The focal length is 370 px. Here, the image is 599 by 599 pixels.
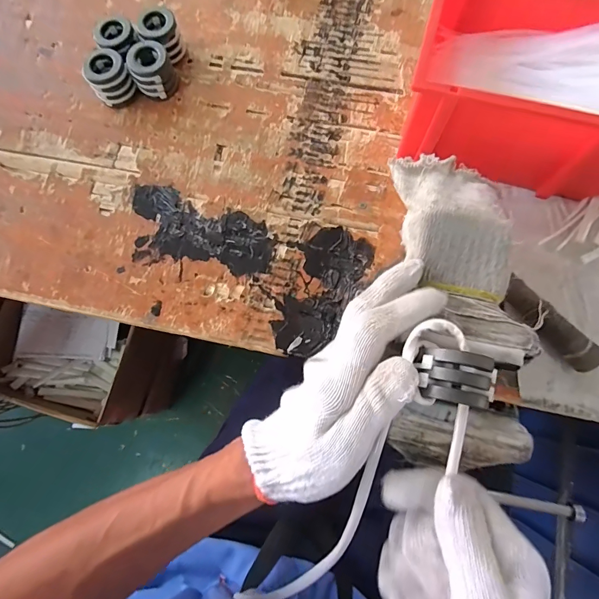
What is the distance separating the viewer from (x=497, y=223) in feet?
0.937

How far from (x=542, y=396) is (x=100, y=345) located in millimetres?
881

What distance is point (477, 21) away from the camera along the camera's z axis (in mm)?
388

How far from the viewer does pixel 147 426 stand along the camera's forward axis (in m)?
1.158

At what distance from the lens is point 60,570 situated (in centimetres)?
25.3

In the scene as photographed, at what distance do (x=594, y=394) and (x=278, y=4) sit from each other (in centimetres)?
59.7

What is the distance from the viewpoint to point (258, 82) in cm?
46.3

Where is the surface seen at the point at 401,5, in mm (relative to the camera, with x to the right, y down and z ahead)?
(135, -391, 489)

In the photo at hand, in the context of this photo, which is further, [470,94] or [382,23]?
[382,23]

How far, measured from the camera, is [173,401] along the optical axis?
1.154 m

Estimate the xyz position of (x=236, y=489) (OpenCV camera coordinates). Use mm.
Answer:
(-43, 129, 250)

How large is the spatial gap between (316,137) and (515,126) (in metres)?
0.209

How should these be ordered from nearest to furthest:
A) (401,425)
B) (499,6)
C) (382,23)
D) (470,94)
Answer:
(401,425) → (470,94) → (499,6) → (382,23)

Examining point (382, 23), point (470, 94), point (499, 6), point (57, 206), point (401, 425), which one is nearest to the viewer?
point (401, 425)

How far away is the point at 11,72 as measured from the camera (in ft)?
1.573

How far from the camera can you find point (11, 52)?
0.485 meters

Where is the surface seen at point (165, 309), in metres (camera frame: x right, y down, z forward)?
(-0.146, 0.011, 0.399)

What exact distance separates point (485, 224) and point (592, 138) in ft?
0.486

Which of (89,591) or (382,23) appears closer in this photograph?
(89,591)

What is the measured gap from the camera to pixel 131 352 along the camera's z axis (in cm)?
83.8

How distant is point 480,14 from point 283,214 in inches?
11.37

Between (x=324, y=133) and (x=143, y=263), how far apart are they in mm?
262
